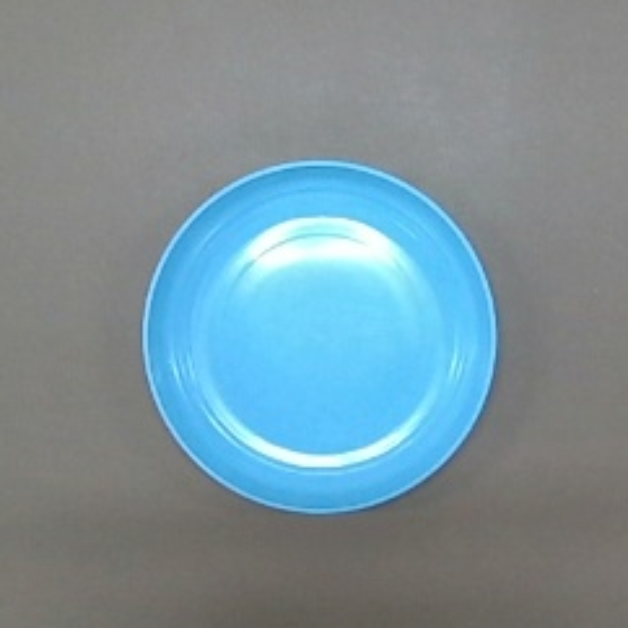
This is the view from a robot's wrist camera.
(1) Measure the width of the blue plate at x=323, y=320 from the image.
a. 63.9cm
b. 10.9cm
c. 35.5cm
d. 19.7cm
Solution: d
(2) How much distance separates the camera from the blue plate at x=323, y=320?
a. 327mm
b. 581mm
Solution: b
